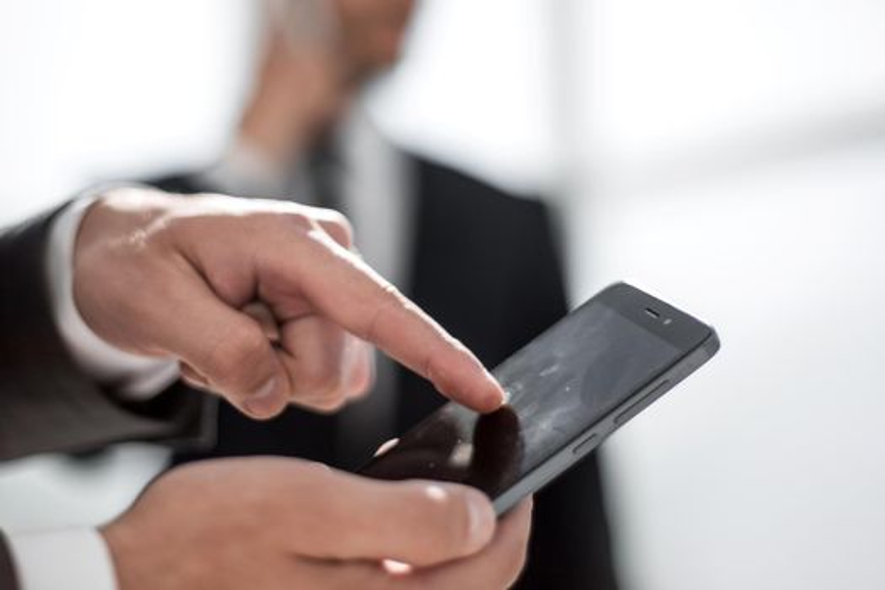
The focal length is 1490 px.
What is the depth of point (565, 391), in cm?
47.4
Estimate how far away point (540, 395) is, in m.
0.48
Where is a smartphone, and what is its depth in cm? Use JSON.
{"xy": [555, 398], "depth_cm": 47.2}
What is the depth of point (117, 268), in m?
0.52
